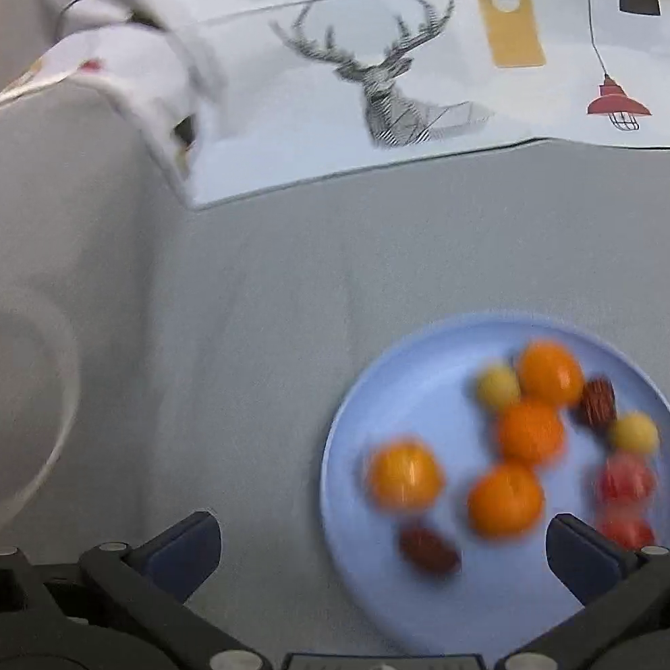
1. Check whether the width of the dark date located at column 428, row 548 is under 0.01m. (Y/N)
N
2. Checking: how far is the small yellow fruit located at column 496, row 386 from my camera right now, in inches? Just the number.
10.8
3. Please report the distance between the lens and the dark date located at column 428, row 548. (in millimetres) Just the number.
238
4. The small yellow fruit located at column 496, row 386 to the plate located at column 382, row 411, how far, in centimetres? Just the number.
6.5
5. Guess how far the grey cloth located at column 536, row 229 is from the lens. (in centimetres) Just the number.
36.3
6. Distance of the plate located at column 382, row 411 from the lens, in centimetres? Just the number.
28.1
